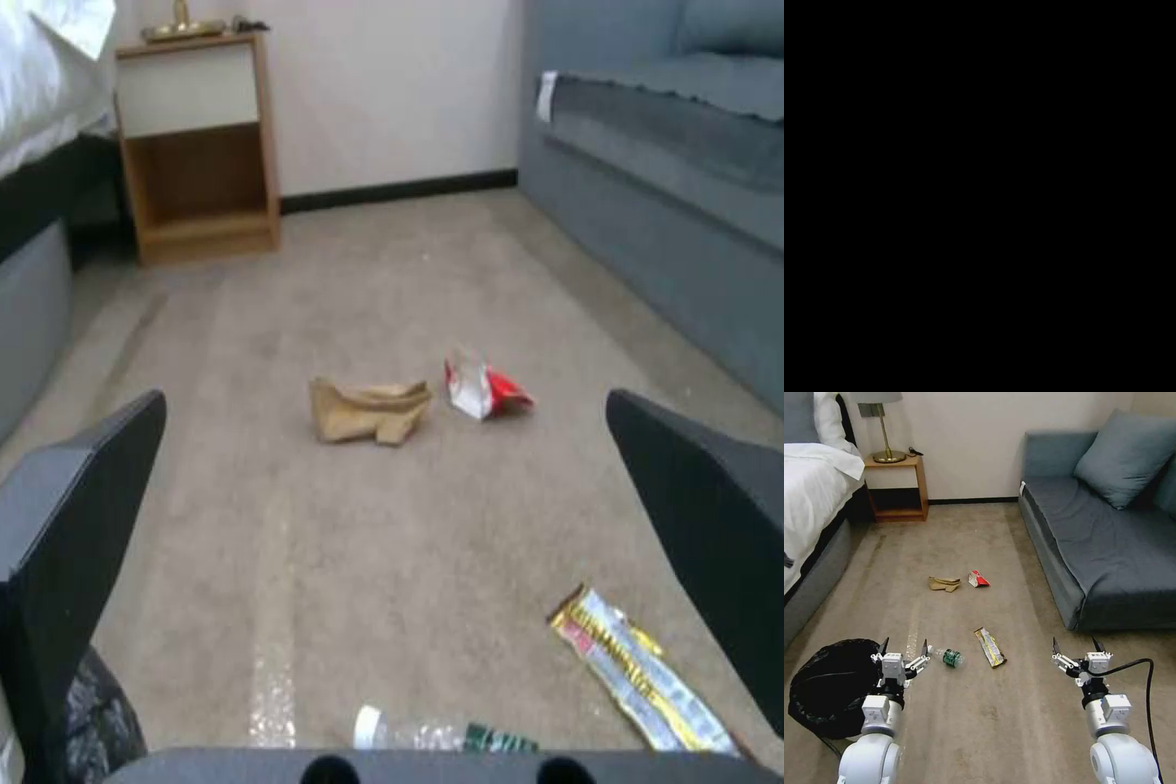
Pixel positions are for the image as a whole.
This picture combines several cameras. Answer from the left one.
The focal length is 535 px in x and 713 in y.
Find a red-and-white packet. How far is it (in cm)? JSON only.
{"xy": [484, 392], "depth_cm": 81.6}
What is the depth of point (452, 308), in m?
1.148
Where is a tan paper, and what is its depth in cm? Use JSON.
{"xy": [367, 408], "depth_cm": 82.0}
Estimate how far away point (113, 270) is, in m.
1.543
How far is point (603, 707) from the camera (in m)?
0.476
